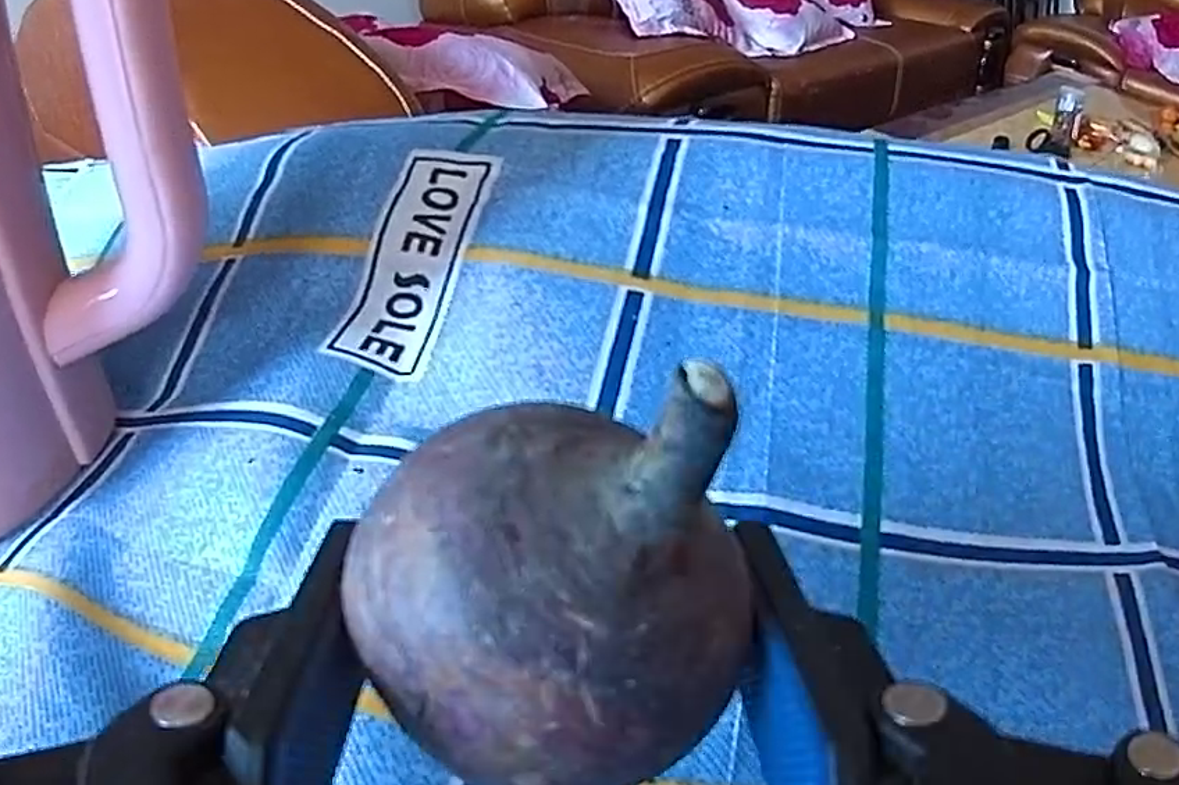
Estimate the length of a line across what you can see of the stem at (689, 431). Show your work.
Physical size ≈ 1.9 cm
Opposite edges: (635, 534), (722, 371)
Size in the image = √((722 − 635)² + (534 − 371)²) = 185 px
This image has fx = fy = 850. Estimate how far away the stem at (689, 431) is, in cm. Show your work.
Depth = focal length × physical size / size in the image = 850 × 1.9 / 185 = 8.7 cm
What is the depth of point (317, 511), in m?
0.22
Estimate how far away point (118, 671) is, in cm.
17.2
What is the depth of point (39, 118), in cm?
131.1
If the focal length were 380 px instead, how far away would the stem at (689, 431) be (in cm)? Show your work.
Depth = focal length × physical size / size in the image = 380 × 1.9 / 185 = 3.9 cm
